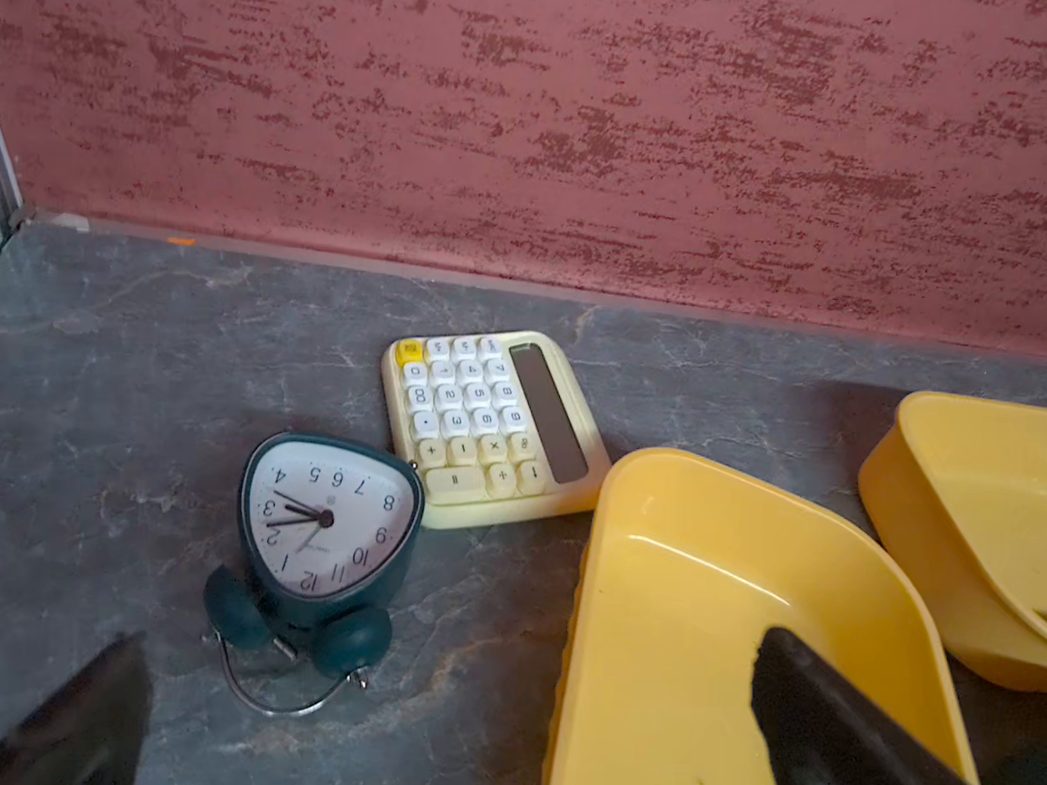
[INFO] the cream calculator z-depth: 0.378 m
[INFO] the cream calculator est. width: 0.126 m
